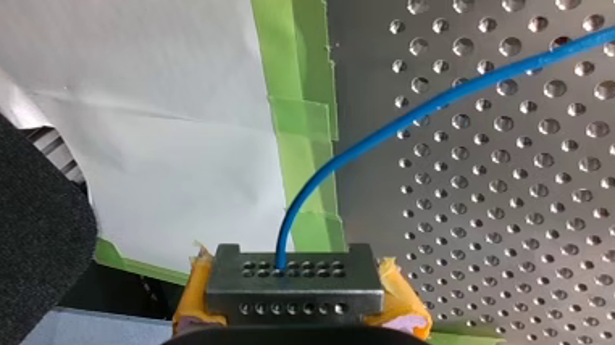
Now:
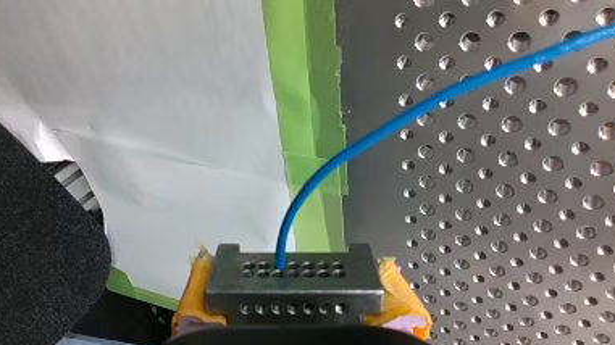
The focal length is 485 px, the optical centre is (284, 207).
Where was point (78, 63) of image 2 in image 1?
[49, 15]
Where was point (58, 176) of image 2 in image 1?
[38, 144]
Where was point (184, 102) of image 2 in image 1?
[163, 49]
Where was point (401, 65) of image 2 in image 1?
out of view
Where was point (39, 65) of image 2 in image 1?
[9, 21]
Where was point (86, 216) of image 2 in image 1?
[69, 186]
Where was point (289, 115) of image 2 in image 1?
[274, 54]
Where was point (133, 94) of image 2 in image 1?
[108, 45]
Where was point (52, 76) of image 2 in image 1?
[23, 32]
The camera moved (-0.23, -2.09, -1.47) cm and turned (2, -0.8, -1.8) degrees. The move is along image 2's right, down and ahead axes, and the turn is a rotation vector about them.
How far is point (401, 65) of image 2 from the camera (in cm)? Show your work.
Match in image 1: out of view, so can't triangulate
Depth ≈ 23.9 cm
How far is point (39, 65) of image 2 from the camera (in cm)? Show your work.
Match in image 1: (9, 21)
Lens distortion: small
Without the rotation = (9, 21) rotated by (-2, 0.8, 1.8) degrees = (27, 33)
Parallax in y = 33 − 65 = -32 px
Pixels from centre = 33 − 207 = -174 px
Depth = (focal length × move down − pixels from centre × move ahead) ÷ parallax = (485 × (-2.09) − (-174) × (-1.47)) ÷ (-32) = (-1013.65 − 255.78) ÷ (-32) = -1269.43 ÷ (-32) = 39.7 cm
